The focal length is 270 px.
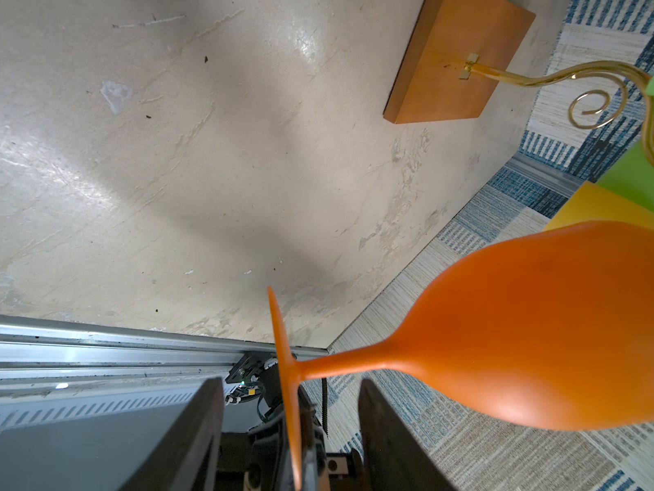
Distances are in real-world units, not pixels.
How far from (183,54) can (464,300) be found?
0.204 meters

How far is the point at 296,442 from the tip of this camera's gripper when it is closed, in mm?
16

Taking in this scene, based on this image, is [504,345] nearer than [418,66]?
Yes

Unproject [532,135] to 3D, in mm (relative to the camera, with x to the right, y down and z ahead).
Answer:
(495, -254, 748)

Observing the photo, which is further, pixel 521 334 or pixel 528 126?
pixel 528 126

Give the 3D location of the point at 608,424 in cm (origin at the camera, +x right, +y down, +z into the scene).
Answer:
(10.3, 6.2, 12.2)

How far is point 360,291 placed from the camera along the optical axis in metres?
0.678

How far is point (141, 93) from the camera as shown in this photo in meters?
0.156

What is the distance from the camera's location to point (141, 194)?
0.193 metres

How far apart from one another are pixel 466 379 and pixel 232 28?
0.739 feet

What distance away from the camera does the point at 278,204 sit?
0.303 metres

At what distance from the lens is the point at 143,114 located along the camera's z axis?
164 millimetres

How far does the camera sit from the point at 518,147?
0.768 meters

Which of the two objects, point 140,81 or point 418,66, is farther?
point 418,66

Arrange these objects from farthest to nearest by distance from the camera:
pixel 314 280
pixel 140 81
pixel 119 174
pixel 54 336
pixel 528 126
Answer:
pixel 528 126
pixel 314 280
pixel 54 336
pixel 119 174
pixel 140 81

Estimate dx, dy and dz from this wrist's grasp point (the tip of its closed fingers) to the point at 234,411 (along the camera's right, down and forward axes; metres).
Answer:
(-0.191, 0.289, 0.490)

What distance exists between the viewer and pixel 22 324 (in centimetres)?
19.0

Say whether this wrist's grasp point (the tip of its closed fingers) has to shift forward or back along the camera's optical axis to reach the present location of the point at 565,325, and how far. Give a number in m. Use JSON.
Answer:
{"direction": "forward", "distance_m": 0.020}

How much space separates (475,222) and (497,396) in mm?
800

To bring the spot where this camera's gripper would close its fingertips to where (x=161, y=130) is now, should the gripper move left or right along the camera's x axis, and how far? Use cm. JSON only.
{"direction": "left", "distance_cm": 10.2}

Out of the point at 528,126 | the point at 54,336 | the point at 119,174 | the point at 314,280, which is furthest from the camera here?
the point at 528,126

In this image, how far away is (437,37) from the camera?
28.2cm

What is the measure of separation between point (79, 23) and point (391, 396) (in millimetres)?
845

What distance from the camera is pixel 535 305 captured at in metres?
0.118

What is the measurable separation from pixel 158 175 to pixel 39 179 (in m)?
0.070

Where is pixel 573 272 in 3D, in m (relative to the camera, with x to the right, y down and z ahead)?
(0.092, 0.009, 0.120)

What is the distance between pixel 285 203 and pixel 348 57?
146mm
